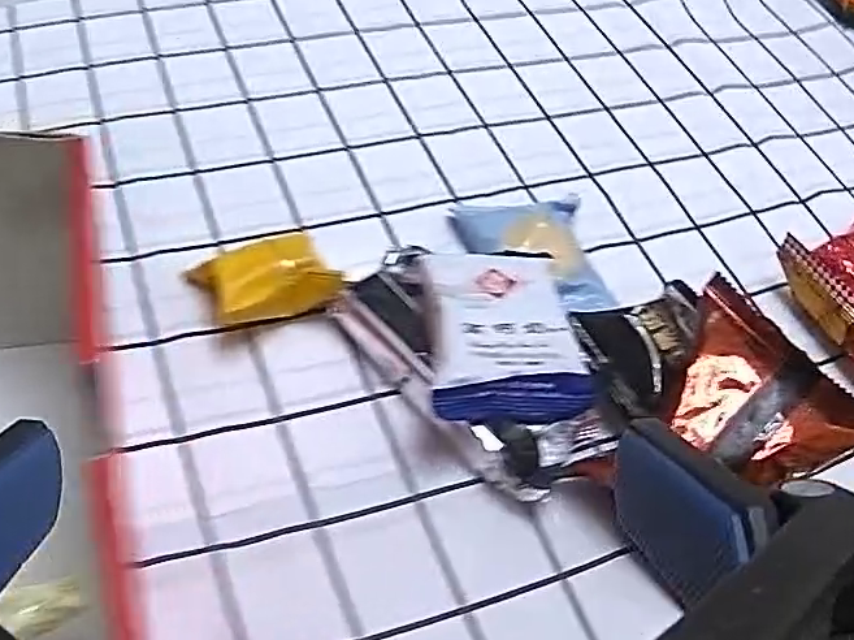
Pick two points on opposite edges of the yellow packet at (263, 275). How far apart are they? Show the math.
Physical span ≈ 3.3 cm
Endpoints: (255, 241), (274, 318)
Span in the image = √((274 − 255)² + (318 − 241)²) = 79 px
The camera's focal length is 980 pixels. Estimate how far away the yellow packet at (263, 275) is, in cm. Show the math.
Distance = focal length × physical span / span in the image = 980 × 3.3 / 79 = 40.9 cm
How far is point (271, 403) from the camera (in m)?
0.369
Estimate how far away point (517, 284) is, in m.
0.376
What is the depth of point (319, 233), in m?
0.437
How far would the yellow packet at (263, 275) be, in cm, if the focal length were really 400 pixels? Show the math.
Distance = focal length × physical span / span in the image = 400 × 3.3 / 79 = 16.7 cm
